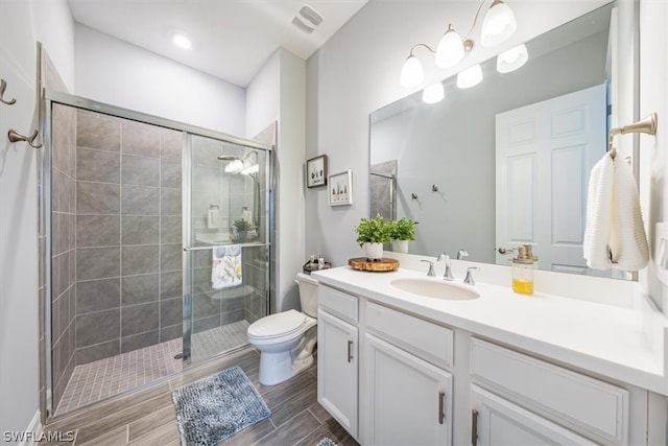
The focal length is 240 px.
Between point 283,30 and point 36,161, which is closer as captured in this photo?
point 36,161

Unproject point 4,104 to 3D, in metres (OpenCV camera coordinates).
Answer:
(-1.33, -0.48, 0.95)

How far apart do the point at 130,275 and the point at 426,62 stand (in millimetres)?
2867

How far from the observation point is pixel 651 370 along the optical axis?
0.47 m

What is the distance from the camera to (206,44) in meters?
2.15

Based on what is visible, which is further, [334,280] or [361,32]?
[361,32]

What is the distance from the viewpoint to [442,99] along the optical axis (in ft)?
4.46

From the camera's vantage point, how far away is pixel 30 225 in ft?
3.84

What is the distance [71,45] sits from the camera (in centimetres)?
183

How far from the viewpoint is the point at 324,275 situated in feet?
4.35

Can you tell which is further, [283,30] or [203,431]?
[283,30]

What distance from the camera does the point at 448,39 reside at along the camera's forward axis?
1.20 metres

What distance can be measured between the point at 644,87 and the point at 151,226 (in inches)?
122

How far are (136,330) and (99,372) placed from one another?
369mm

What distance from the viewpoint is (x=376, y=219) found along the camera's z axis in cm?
161

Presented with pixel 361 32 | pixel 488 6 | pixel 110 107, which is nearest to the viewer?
pixel 488 6

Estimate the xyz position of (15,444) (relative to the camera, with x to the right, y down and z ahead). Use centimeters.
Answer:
(-138, 96, 102)

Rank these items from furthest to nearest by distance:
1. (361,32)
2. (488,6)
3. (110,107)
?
(361,32) → (110,107) → (488,6)

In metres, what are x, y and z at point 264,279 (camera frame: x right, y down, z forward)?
(-0.69, 0.56, 2.33)

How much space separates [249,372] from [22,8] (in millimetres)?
2392

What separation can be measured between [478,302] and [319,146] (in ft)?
5.81

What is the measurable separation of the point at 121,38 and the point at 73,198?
1470 mm

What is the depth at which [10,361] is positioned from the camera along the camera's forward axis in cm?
100
